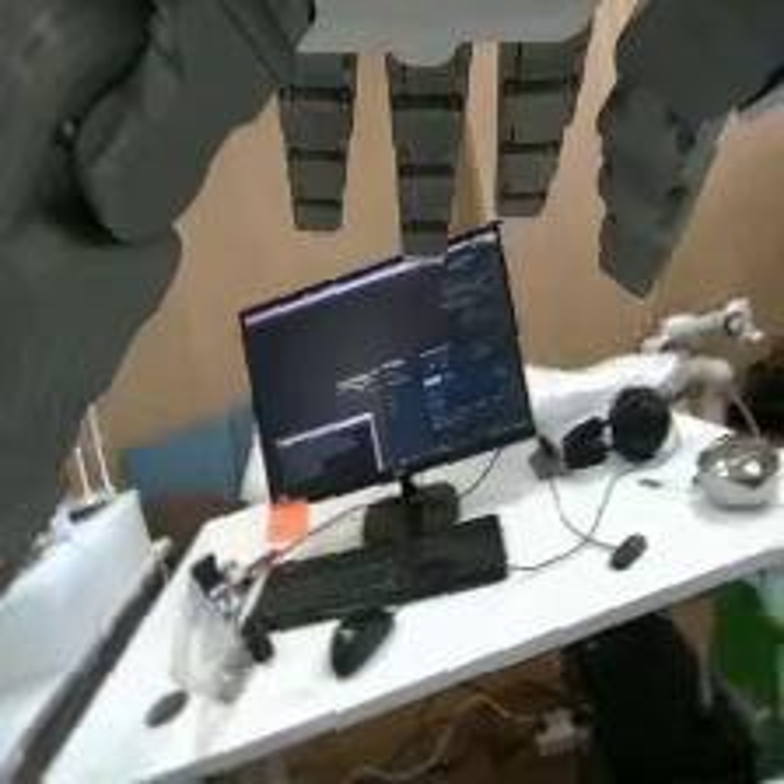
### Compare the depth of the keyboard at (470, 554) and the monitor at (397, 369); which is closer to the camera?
The keyboard

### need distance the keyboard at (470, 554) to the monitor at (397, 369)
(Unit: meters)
~0.311 m

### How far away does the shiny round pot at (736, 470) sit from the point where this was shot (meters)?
~0.713 m

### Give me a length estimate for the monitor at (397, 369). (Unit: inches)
~20.8 in

